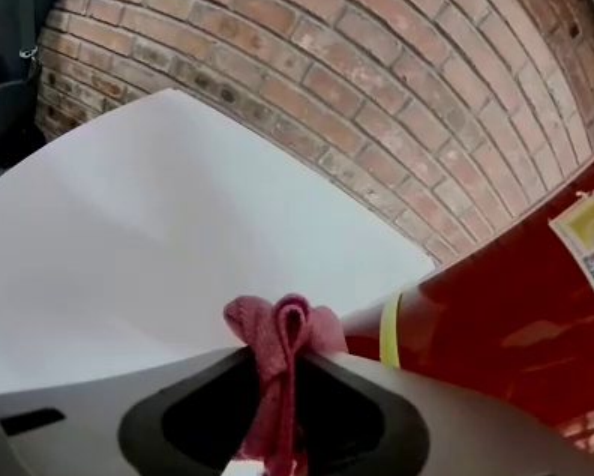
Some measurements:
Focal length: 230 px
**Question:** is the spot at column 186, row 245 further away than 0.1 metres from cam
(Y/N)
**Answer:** Y

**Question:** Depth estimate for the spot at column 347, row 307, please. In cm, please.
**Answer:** Somewhere near 33.0 centimetres.

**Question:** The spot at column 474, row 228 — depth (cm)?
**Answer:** About 54.1 centimetres.

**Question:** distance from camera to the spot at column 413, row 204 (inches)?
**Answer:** 20.7 inches, roughly.

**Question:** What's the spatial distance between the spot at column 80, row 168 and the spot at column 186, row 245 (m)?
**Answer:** Best guess: 0.165 metres.

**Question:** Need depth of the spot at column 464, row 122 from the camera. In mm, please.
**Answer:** It's about 379 millimetres away.

